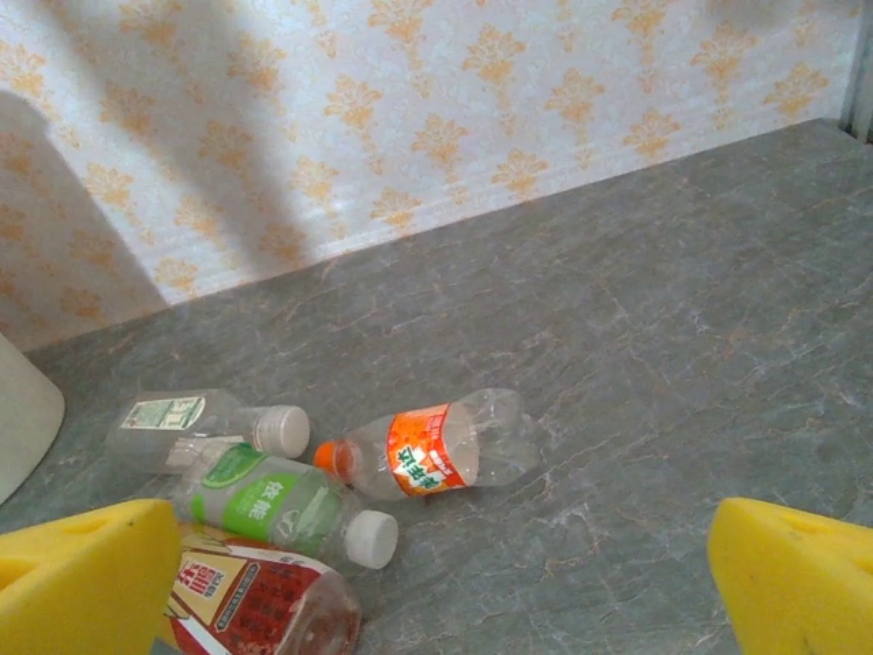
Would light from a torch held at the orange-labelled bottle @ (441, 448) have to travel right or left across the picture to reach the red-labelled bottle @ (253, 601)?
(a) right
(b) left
b
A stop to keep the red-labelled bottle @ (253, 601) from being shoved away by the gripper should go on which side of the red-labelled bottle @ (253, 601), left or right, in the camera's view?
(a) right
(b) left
b
